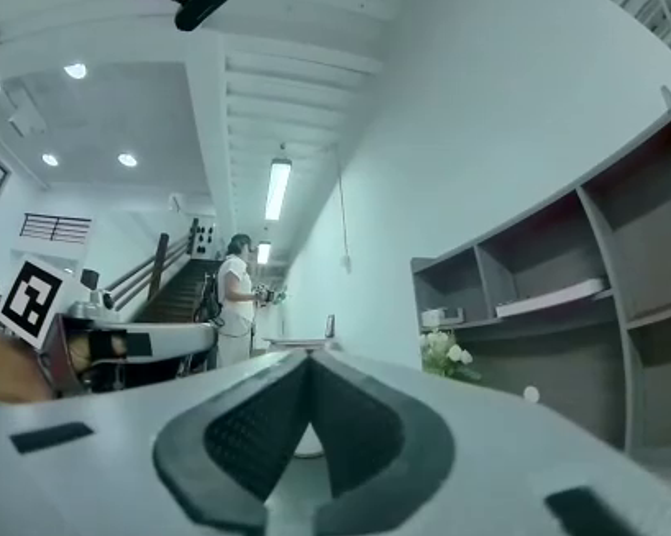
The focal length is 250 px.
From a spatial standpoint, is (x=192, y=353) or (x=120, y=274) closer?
(x=192, y=353)

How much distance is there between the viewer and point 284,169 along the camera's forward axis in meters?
2.24

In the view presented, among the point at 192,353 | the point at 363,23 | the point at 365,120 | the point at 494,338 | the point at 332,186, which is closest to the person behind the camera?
the point at 192,353

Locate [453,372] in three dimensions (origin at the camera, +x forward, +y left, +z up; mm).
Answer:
(674, -339, -306)

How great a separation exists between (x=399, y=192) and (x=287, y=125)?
1506 millimetres

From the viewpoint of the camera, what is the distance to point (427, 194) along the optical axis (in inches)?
43.08

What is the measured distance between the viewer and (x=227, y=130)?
1.97 m

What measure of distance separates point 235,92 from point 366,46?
1.16 m

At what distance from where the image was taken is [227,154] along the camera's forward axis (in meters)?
2.19

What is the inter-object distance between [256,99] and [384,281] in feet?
6.11

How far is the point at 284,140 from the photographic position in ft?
7.62

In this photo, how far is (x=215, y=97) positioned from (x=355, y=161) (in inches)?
50.23

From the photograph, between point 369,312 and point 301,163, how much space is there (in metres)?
1.97

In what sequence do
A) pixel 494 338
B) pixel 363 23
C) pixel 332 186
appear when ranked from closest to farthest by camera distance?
1. pixel 494 338
2. pixel 363 23
3. pixel 332 186

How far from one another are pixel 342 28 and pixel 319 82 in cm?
50.2

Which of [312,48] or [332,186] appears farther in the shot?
[332,186]

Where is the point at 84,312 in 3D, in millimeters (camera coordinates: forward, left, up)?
(157, 219, -49)

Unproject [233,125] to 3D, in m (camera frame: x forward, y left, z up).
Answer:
(2.036, 0.987, 1.388)

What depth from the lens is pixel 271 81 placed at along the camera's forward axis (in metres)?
1.63

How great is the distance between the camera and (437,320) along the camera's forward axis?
0.81 m

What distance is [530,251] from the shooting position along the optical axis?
0.60m

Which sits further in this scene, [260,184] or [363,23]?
[260,184]

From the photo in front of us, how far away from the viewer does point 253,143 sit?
2.32 metres
